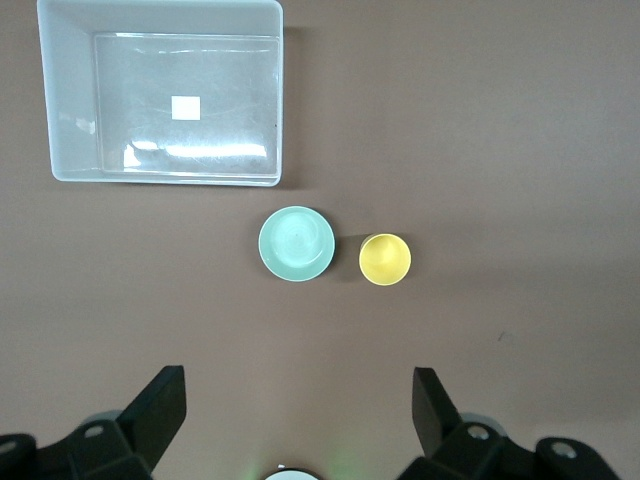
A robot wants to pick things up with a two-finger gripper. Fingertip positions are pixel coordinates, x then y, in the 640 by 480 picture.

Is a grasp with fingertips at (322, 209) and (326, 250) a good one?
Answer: No

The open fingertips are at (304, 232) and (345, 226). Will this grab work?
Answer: Yes

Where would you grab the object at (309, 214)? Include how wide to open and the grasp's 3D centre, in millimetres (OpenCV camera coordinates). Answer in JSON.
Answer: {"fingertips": [[286, 255], [288, 283]], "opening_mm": 47, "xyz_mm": [-59, 42, 643]}

